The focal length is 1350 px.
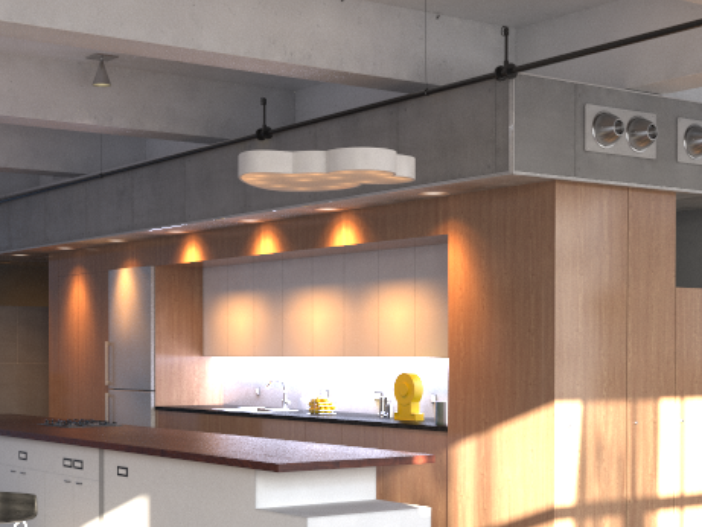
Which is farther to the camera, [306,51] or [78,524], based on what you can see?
[78,524]

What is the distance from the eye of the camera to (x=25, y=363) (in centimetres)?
1637

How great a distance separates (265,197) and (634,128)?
311 centimetres

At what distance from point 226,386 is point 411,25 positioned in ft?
17.5

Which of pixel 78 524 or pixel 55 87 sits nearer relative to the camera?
pixel 78 524

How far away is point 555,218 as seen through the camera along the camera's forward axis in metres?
8.94

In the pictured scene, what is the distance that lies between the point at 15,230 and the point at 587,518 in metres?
8.29

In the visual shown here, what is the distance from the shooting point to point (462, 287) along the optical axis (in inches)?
380

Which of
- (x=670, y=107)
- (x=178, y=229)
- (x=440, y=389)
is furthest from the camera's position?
(x=178, y=229)

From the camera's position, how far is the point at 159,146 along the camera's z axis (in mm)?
14561

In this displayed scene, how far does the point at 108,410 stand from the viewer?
1412 cm

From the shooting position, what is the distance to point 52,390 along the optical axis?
15283 mm

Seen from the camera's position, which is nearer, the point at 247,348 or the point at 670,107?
the point at 670,107

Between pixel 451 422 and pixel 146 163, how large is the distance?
13.9 ft

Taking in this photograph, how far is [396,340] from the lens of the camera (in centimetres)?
1112

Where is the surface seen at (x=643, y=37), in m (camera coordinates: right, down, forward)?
(1.61, -1.24, 7.64)

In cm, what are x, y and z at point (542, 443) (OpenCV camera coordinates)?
(128, 120, 893)

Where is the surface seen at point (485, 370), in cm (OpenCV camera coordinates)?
(94, 75, 942)

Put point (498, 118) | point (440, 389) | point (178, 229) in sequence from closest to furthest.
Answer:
point (498, 118), point (440, 389), point (178, 229)

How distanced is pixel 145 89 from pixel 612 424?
499 cm

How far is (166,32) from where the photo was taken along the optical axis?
27.6 feet

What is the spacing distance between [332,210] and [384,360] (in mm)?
1531

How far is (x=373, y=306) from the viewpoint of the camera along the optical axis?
11.4m
